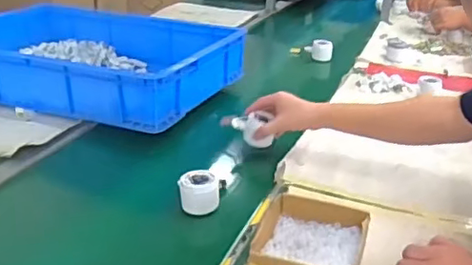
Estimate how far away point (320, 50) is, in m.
1.76
